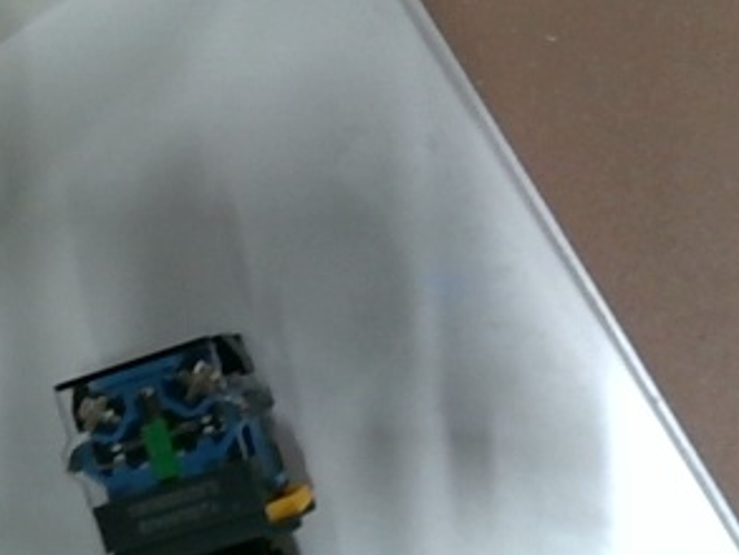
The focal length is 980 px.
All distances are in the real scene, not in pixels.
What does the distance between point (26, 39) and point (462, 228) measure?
0.104 meters

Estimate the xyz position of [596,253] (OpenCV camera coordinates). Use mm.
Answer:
(64, -7, 278)

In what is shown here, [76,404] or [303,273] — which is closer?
[76,404]

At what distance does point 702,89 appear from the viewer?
0.274 meters

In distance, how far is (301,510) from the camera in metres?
0.193

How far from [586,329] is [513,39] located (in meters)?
0.110

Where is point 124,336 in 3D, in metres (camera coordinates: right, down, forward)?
(-0.054, 0.013, 0.212)

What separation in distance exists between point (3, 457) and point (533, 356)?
0.388ft

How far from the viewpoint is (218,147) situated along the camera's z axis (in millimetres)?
210

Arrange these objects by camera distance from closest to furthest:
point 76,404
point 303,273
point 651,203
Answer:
1. point 76,404
2. point 303,273
3. point 651,203

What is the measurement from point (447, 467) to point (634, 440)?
0.039 meters

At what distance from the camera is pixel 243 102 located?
209 mm

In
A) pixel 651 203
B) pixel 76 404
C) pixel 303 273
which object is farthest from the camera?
pixel 651 203

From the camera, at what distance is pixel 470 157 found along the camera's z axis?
20.4 centimetres

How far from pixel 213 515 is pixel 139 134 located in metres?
0.084

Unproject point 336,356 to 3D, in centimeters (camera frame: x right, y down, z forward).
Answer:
(-0.7, 1.7, 20.8)

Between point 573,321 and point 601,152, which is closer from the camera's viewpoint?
point 573,321

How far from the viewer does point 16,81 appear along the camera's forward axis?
0.212 metres

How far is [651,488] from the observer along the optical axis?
0.663ft

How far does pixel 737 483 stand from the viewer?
276mm

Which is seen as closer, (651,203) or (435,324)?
(435,324)

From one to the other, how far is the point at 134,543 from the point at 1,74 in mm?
106

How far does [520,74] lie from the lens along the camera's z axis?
0.917ft
